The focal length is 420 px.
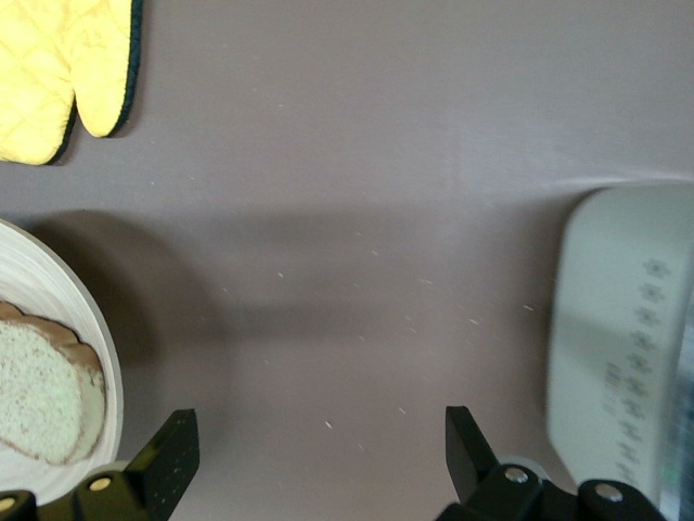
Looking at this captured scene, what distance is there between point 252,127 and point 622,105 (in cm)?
30.8

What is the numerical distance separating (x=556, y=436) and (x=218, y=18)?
453 mm

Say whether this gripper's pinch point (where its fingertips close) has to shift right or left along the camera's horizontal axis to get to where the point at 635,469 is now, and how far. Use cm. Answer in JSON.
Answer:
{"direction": "right", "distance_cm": 16.9}

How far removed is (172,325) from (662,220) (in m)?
0.395

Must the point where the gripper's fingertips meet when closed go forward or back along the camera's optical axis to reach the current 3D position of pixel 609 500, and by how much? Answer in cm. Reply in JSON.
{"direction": "back", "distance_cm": 7.3}

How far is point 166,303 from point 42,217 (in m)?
0.147

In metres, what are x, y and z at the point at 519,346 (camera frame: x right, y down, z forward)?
(0.152, 0.075, 0.373)

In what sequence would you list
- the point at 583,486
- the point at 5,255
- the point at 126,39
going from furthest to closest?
the point at 126,39 → the point at 5,255 → the point at 583,486

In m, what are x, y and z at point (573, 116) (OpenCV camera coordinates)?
(0.182, -0.119, 0.340)

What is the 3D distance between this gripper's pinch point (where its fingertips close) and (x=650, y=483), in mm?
185

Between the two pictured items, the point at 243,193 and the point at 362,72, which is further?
the point at 243,193

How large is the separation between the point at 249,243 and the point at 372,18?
0.218m

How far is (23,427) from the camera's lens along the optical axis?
35.4cm

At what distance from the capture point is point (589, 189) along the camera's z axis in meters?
0.347

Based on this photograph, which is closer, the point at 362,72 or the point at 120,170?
the point at 362,72

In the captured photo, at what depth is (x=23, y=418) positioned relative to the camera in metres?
0.352

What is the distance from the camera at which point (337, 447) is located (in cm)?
40.7

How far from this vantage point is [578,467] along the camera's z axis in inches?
11.91

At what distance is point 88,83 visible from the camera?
1.207ft

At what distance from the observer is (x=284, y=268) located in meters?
0.385

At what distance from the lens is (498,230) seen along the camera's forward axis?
36.0 cm

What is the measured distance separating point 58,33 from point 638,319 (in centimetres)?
48.8

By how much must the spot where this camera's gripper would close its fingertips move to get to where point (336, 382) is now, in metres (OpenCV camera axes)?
(-0.001, 0.054, 0.233)

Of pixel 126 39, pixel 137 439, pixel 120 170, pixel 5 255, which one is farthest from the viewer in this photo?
pixel 137 439

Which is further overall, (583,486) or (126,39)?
(126,39)

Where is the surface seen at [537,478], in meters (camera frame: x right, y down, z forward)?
(0.047, 0.054, 0.103)

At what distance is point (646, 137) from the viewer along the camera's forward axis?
0.336m
